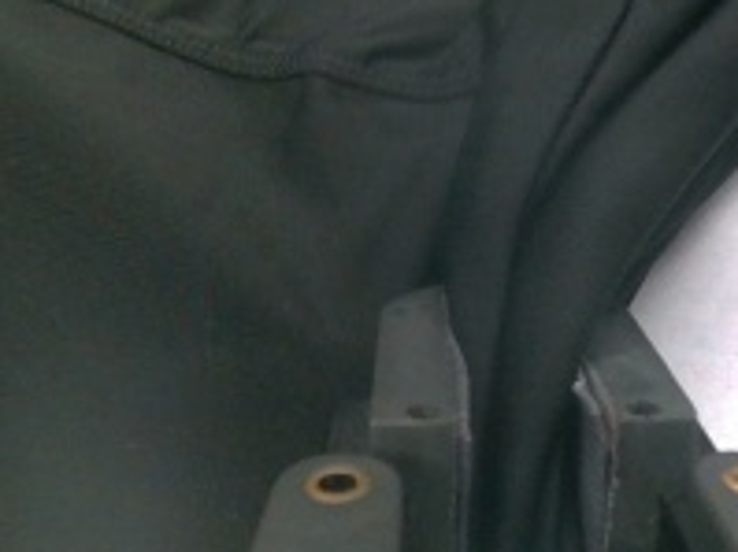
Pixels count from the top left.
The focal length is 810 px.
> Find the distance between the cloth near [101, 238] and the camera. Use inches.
6.5
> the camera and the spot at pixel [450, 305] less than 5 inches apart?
yes
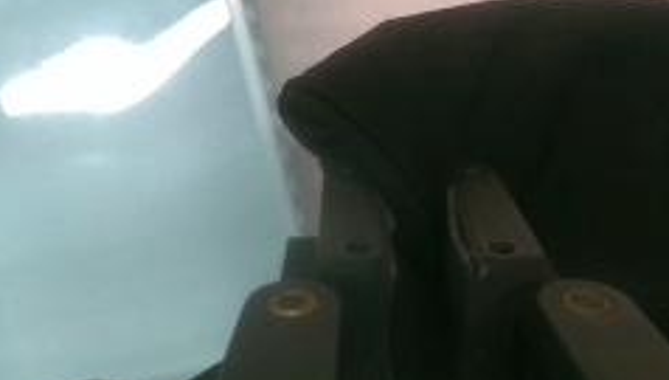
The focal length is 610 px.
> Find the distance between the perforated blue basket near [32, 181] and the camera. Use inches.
11.5
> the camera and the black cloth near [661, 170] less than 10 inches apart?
yes
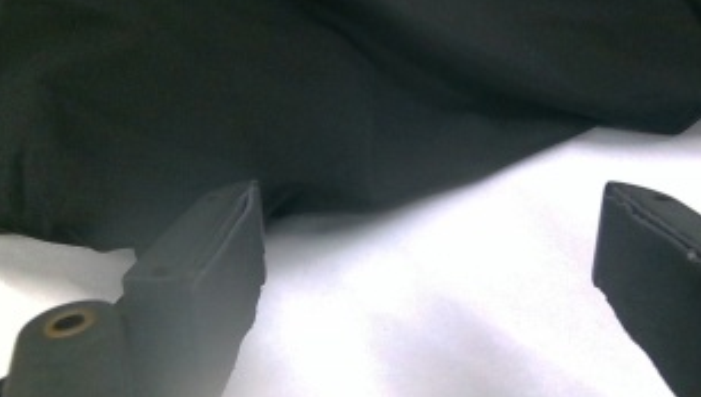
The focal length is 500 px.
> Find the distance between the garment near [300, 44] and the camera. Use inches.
6.7
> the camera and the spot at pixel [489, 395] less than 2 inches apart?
no
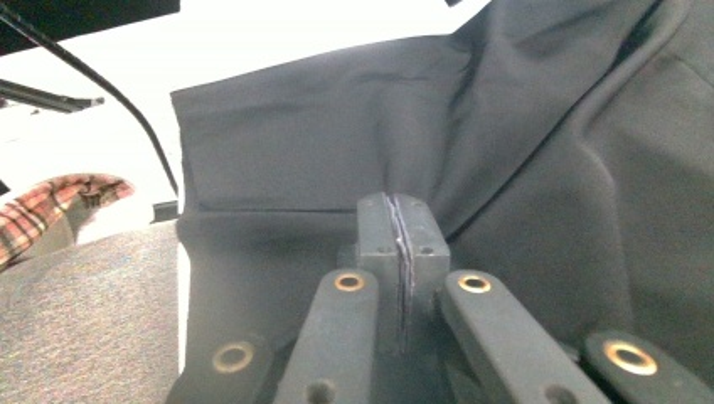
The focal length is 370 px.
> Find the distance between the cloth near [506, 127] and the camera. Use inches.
6.1
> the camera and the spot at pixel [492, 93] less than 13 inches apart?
yes
